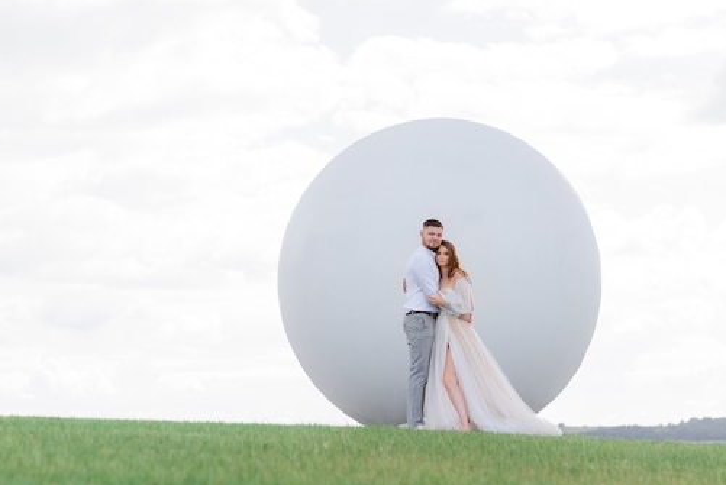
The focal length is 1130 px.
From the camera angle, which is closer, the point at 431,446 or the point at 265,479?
the point at 265,479

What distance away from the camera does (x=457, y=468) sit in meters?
9.77

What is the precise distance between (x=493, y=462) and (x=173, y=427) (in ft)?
15.4

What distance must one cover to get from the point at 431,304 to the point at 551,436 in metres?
2.35

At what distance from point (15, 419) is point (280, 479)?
7151 mm

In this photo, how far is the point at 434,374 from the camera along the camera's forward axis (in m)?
15.6

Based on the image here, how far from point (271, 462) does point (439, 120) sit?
31.8 ft

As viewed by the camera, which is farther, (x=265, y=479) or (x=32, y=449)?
(x=32, y=449)

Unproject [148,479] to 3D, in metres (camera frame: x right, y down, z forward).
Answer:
(-1.58, 1.75, 8.28)

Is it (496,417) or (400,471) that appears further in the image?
(496,417)

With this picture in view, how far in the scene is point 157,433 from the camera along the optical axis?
474 inches

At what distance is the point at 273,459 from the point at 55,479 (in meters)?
2.08

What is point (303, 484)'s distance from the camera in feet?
26.8

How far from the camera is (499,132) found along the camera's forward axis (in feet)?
60.0

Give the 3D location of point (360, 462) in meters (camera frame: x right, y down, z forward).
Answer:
(-0.03, 1.92, 9.85)

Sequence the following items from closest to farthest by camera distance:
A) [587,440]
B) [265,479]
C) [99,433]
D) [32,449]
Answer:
[265,479] → [32,449] → [99,433] → [587,440]

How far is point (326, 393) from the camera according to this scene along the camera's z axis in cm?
1822

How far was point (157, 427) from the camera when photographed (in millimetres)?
13433

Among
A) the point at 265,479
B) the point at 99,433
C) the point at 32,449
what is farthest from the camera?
the point at 99,433

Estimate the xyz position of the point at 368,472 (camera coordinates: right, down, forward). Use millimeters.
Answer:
(47, 1857, 9123)

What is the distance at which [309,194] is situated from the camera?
18.2 meters

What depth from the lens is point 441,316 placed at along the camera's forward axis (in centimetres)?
1555

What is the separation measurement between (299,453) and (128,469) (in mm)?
1942
